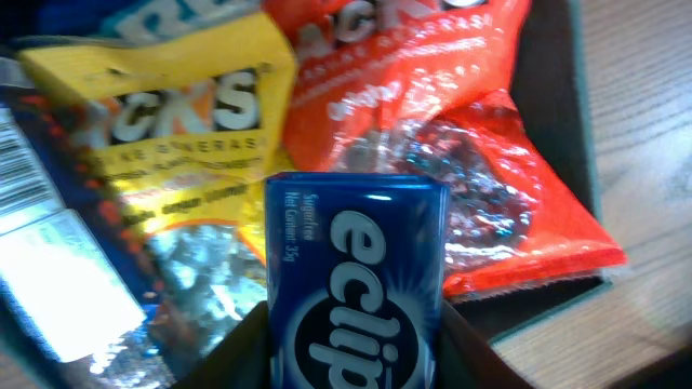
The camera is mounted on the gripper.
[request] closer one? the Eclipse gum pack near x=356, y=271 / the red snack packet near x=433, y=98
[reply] Eclipse gum pack
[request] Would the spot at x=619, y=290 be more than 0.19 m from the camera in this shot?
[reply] Yes.
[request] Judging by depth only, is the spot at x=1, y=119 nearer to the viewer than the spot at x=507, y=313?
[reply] Yes.
